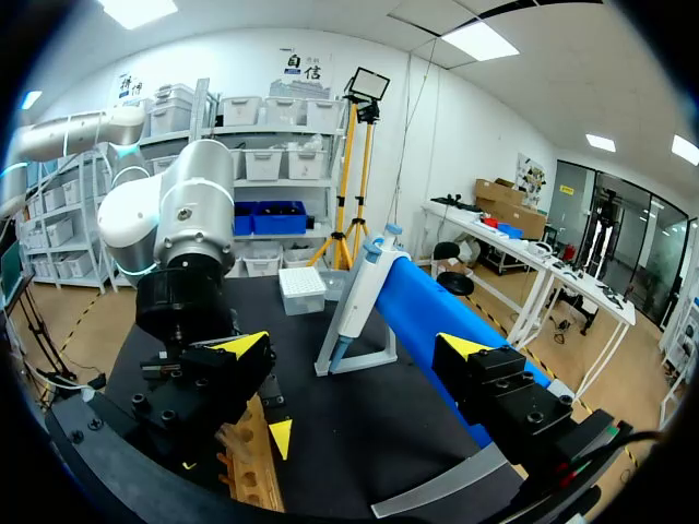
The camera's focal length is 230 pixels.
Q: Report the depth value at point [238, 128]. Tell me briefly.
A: Point [238, 128] is at a depth of 132.4cm.
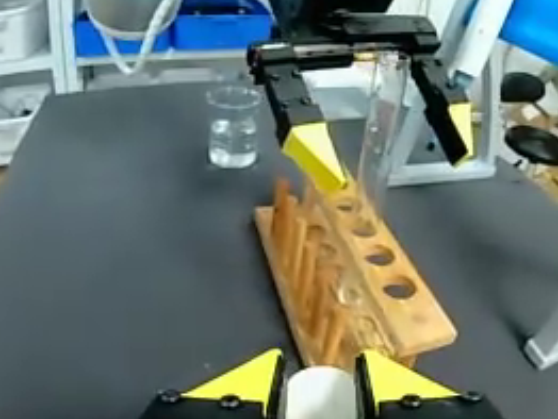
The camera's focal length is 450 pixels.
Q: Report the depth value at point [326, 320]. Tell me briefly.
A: Point [326, 320] is at a depth of 30.1cm.
